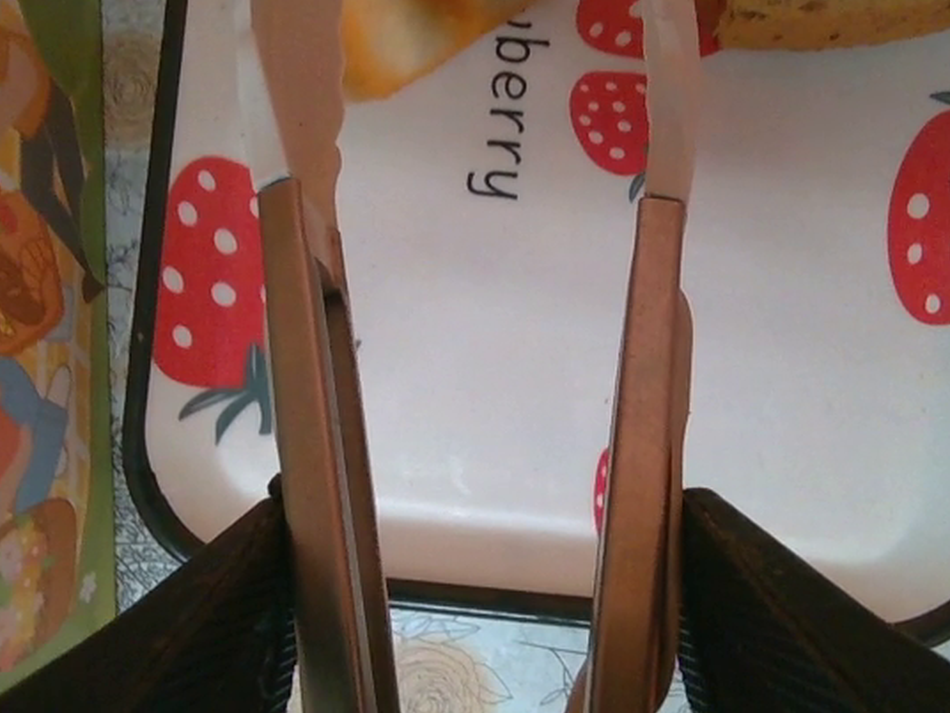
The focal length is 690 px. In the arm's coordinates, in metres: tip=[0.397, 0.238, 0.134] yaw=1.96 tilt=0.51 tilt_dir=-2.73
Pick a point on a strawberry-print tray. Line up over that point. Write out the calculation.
Strawberry-print tray: at (862, 231)
Where the gripper would land: (488, 415)
Offset right in the picture ≈ 0.118 m
Offset up in the picture ≈ 0.055 m
Picture right, in the arm's axes = (cos(yaw), sin(yaw)) = (cos(1.96), sin(1.96)) = (-0.379, 0.925)
Picture up, in the arm's axes = (-sin(yaw), cos(yaw)) = (-0.925, -0.379)
Move = offset right × picture right + offset up × picture up = 0.118 × (-0.379, 0.925) + 0.055 × (-0.925, -0.379) = (-0.096, 0.088) m
New position = tip + move = (0.397, 0.238) + (-0.096, 0.088) = (0.301, 0.326) m
Distance to move = √((-0.096)² + 0.088²) = 0.130 m
Already lined up (within 0.02 m)? 0.130 ≥ 0.02, so no
